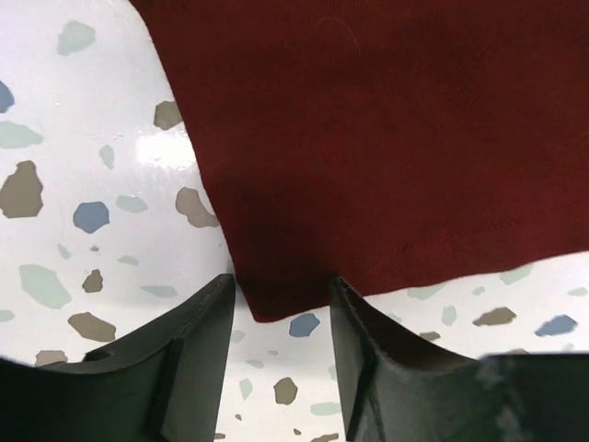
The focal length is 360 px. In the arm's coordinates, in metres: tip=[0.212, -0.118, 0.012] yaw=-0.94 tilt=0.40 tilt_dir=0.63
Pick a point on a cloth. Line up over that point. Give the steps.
Cloth: at (391, 145)
Going straight down, the gripper lands at: (280, 280)
Offset right in the picture ≈ 0.040 m
Offset up in the picture ≈ 0.058 m
Picture right, in the arm's axes = (cos(yaw), sin(yaw)) = (cos(-0.94), sin(-0.94)) = (0.590, -0.808)
Picture up, in the arm's axes = (-sin(yaw), cos(yaw)) = (0.808, 0.590)
Move = offset right * picture right + offset up * picture up = 0.040 * (0.590, -0.808) + 0.058 * (0.808, 0.590) = (0.070, 0.002) m
New position = tip + move = (0.212, -0.118) + (0.070, 0.002) = (0.282, -0.116) m
Distance to move = sqrt(0.070^2 + 0.002^2) = 0.070 m
Lined up already (within 0.02 m)? 0.070 >= 0.02, so no
